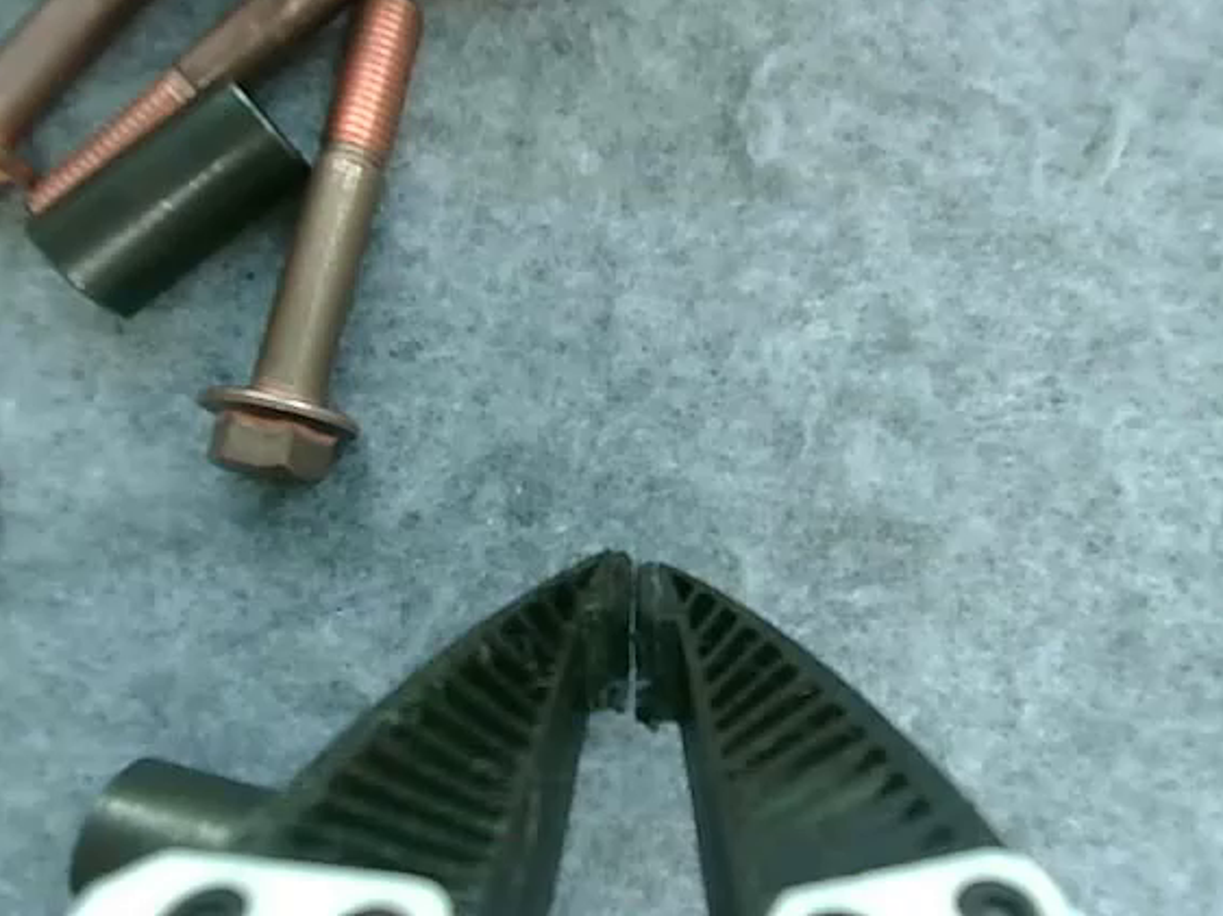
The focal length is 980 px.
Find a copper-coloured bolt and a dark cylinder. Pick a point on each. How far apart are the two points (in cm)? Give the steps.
Copper-coloured bolt: at (64, 33), depth ≈ 14.5 cm
Dark cylinder: at (214, 170), depth ≈ 13.6 cm
Gap across the image ≈ 3.6 cm
Depth gap = 14.5 − 13.6 = 0.9 cm
Straight-line distance = √(gap across the image² + depth gap²) = √(3.6² + 0.9²) = 3.7 cm
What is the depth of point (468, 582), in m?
0.139
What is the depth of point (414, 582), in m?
0.139
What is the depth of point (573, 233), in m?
0.148
